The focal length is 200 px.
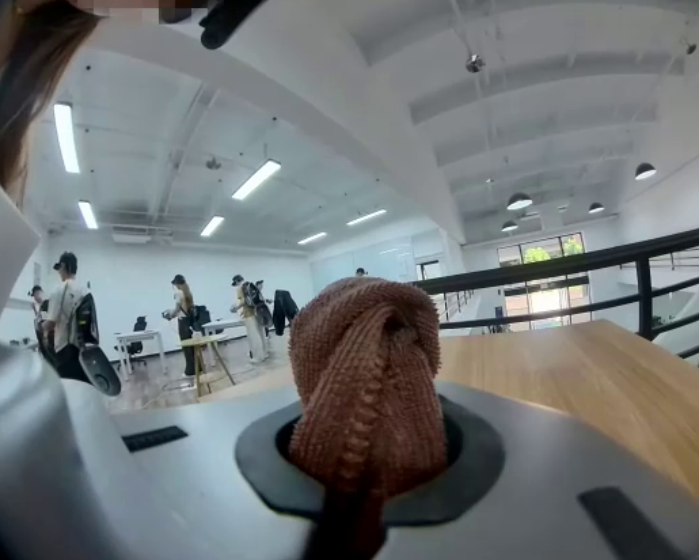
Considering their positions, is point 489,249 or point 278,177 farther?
point 489,249

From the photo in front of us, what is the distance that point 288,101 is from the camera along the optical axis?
99.6cm

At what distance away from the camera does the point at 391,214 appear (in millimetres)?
6072

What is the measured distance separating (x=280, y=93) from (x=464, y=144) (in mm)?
4207

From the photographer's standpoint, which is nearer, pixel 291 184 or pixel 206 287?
pixel 291 184

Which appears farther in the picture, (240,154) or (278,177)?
(278,177)

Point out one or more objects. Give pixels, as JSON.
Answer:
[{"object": "black railing", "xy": [644, 272]}, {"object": "table", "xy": [612, 396]}, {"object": "cloth", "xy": [365, 382]}]

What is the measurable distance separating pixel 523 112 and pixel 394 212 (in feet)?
13.927

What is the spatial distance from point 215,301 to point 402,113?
6.875m

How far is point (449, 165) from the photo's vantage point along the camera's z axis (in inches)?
152.95

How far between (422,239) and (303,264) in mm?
4436

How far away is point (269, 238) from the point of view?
689.1cm

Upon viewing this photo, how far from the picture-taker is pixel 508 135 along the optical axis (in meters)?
2.895

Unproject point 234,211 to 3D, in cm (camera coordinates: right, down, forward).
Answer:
(-336.8, -193.6, 545.9)

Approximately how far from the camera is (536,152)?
306.0cm

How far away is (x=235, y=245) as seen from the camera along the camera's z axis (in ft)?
20.688

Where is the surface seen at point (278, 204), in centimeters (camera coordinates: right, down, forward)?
(-203.2, -211.1, 554.4)

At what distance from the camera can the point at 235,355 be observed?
4605mm
